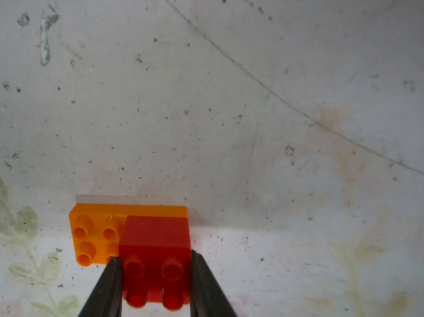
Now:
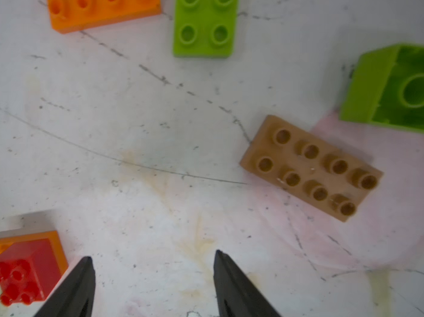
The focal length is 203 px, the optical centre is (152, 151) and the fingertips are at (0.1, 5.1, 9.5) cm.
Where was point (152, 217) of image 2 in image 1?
[319, 207]
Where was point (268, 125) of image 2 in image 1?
out of view
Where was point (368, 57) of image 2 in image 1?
out of view
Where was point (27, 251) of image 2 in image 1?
[155, 235]
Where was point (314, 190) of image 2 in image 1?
out of view
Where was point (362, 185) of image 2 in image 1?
out of view
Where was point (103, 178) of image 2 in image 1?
[276, 140]
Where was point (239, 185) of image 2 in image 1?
out of view
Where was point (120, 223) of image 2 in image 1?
[269, 204]
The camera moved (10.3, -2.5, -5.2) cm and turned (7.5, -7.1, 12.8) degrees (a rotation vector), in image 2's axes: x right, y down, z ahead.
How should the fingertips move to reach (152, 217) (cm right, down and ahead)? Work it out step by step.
Match in image 1: (319, 207)
Lens distortion: small
With the camera's turn undone = (319, 207) rotated by (-7.5, 7.1, -12.8) degrees = (387, 197)
Disparity in x = 387 - 152 = 235 px
Pixels from centre = 387 - 152 = 235 px
Depth = (focal length * move right - pixels from centre * move ahead) / disparity = (203 * 10.3 - 235 * (-5.2)) / 235 = (2090.9 - (-1222)) / 235 = 3312.9 / 235 = 14.1 cm
Right of the camera: about 0.0 cm
Down from the camera: about 4.3 cm
Offset = (right, down, depth) - fingertips = (0.0, 4.3, 14.1) - (0.1, 5.1, 9.5) = (-0.1, -0.8, 4.6) cm
Between the fingers? no
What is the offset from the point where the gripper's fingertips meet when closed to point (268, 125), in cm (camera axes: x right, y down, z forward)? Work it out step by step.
Match in image 1: out of view, so can't triangulate
Depth: about 11.1 cm
Right of the camera = (x - centre x) * depth / focal length = (268 - 152) * 11.1 / 203 = 6.3 cm
Down from the camera = (y - centre y) * depth / focal length = (125 - 151) * 11.1 / 203 = -1.4 cm
Offset = (right, down, depth) - fingertips = (6.3, -1.4, 11.1) - (0.1, 5.1, 9.5) = (6.2, -6.5, 1.6) cm
Between the fingers? no
